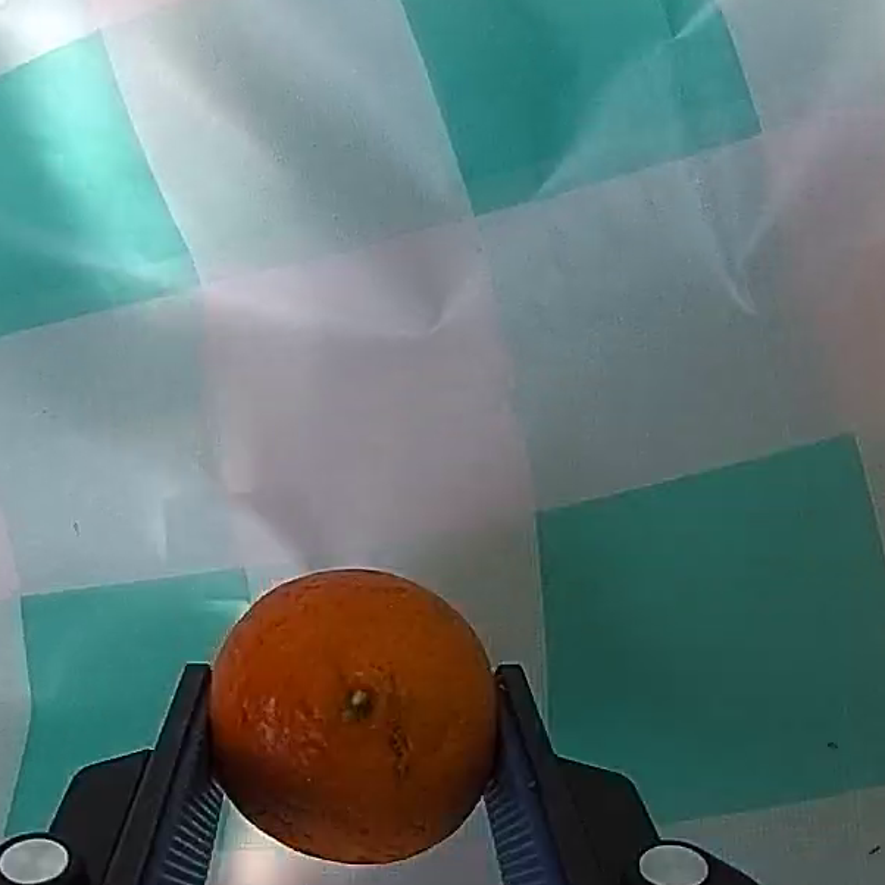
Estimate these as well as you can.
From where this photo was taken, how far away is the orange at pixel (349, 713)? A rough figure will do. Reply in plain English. The orange at pixel (349, 713) has a depth from the camera of 0.10m.
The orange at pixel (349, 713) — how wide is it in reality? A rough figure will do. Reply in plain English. The real-world width of the orange at pixel (349, 713) is close to 0.04m.
